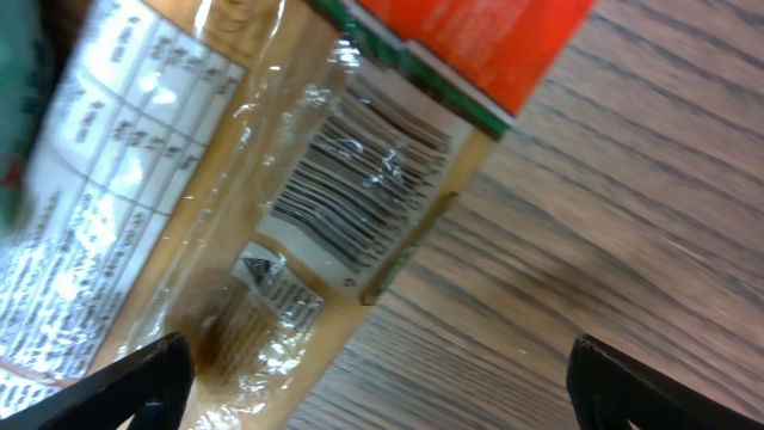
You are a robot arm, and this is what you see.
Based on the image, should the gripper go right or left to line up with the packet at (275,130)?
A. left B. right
A
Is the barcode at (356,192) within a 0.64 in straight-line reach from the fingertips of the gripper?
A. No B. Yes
A
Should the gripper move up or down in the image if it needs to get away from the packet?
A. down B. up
A
